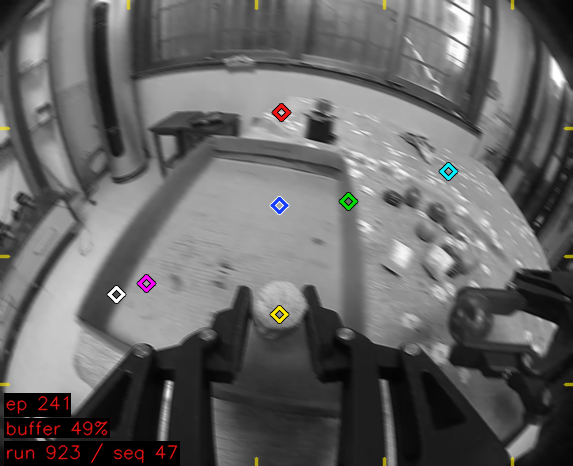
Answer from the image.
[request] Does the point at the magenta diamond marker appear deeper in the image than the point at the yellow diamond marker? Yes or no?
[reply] Yes.
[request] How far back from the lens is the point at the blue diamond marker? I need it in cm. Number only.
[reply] 26.3
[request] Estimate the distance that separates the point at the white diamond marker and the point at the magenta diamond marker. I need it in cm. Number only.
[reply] 3.2
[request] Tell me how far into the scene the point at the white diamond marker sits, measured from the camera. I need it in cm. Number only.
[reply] 15.3
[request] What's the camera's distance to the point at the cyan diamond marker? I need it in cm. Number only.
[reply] 44.7
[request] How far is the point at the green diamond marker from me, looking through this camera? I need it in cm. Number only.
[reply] 24.6
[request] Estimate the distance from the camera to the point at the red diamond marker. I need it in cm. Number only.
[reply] 54.3
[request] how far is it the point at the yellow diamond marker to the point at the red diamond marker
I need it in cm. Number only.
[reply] 58.4
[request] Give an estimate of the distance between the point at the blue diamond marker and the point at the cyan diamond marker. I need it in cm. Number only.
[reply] 52.0
